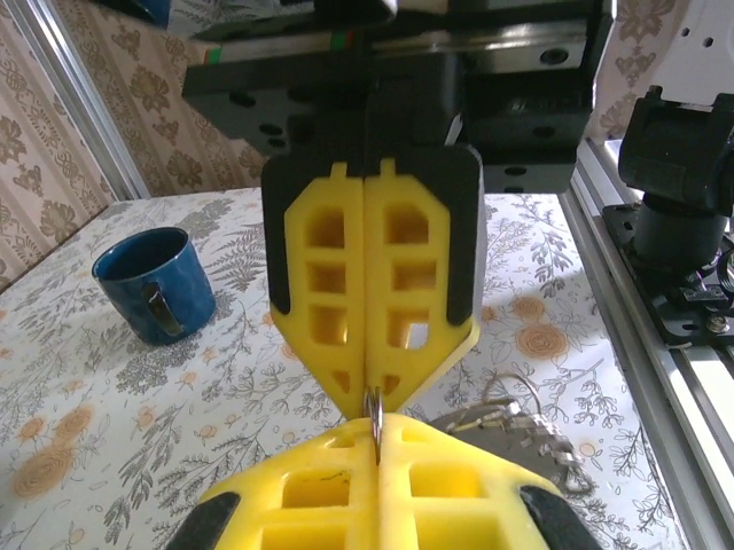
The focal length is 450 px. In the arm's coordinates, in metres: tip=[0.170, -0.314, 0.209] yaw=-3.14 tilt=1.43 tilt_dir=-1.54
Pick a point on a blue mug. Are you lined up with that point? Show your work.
Blue mug: at (151, 275)
Spot straight below the gripper: below the image
Gap right in the image ≈ -0.214 m
Gap up in the image ≈ 0.256 m
Image right, in the arm's axes = (cos(yaw), sin(yaw)) = (cos(-3.14), sin(-3.14)) = (-1.000, -0.002)
Image up, in the arm's axes = (-sin(yaw), cos(yaw)) = (0.002, -1.000)
Move = gap right · image right + gap up · image up = -0.214 · (-1.000, -0.002) + 0.256 · (0.002, -1.000) = (0.215, -0.256) m
New position = tip + move = (0.170, -0.314) + (0.215, -0.256) = (0.385, -0.570) m
Length of the move = √(0.215² + (-0.256)²) = 0.334 m
Lined up (within 0.02 m)? 0.334 ≥ 0.02, so no
